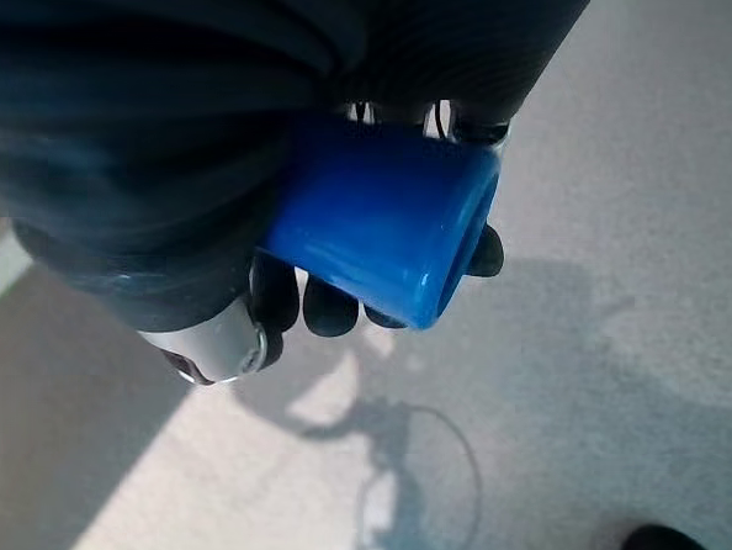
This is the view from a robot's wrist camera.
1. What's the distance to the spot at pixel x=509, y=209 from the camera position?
496 mm.
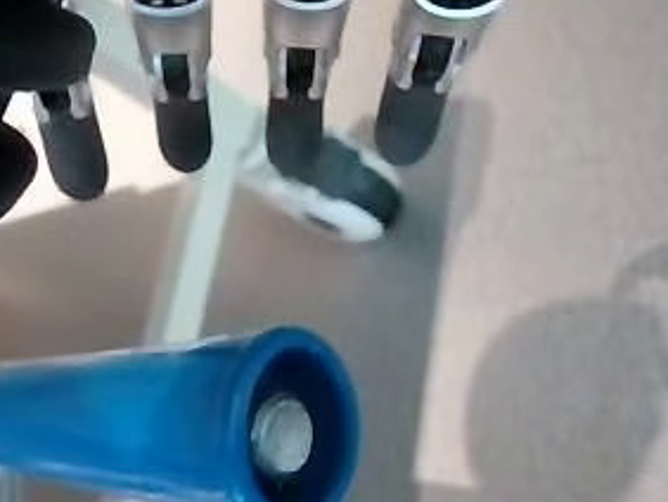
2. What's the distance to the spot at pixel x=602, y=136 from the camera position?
616 mm.
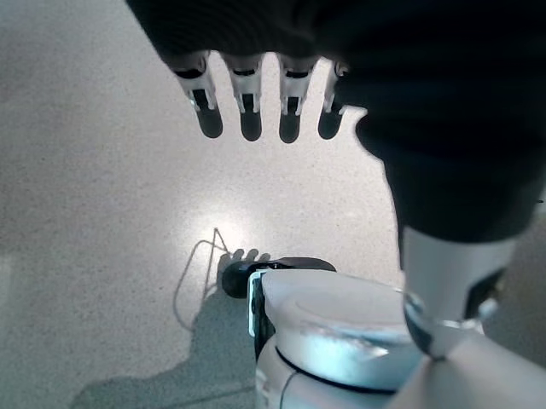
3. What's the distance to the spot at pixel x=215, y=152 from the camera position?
498 mm.
